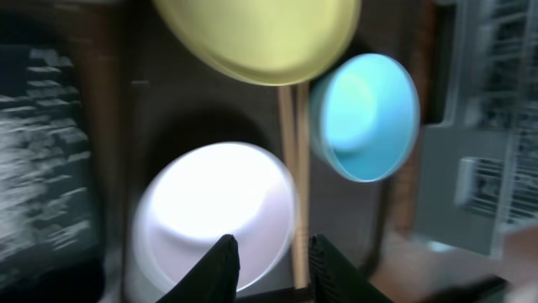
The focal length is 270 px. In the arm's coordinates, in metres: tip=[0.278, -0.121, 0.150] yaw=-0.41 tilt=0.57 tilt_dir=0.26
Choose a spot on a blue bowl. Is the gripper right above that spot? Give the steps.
Blue bowl: pixel (365, 112)
Spot straight below the gripper: (189, 172)
Gap right in the image ~ 0.192 m
Gap up in the image ~ 0.055 m
Image right, in the arm's axes = (cos(yaw), sin(yaw)) = (cos(-0.41), sin(-0.41)) = (0.917, -0.399)
Image up, in the arm's axes = (-sin(yaw), cos(yaw)) = (0.399, 0.917)
Move = gap right * image right + gap up * image up = 0.192 * (0.917, -0.399) + 0.055 * (0.399, 0.917) = (0.198, -0.026) m
Target = tip + move = (0.278, -0.121) + (0.198, -0.026) = (0.476, -0.147) m
Length of the move = sqrt(0.198**2 + (-0.026)**2) = 0.200 m
Lined up (within 0.02 m)? 0.200 >= 0.02, so no
